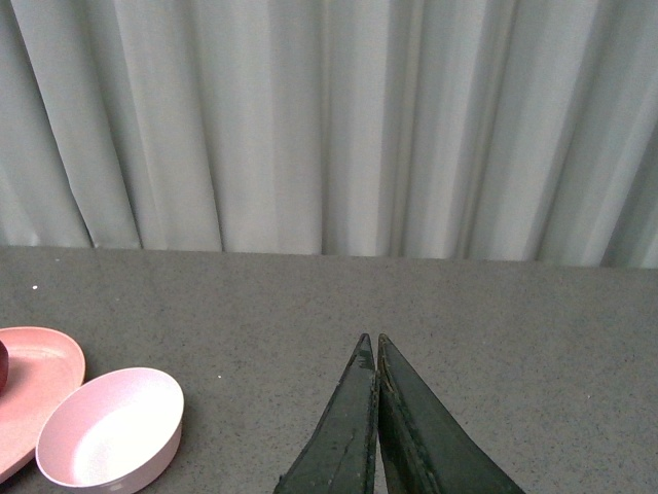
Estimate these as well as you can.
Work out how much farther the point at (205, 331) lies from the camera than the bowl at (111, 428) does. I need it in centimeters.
~13.9 centimeters.
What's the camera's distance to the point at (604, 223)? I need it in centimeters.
~66.5 centimeters.
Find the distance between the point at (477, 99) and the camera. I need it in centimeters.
~58.1 centimeters.
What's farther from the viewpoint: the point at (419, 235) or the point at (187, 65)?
The point at (419, 235).
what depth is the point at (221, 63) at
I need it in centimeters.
~56.1 centimeters.
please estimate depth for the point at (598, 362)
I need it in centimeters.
~49.2 centimeters.
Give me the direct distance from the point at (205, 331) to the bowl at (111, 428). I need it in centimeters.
~16.2 centimeters.
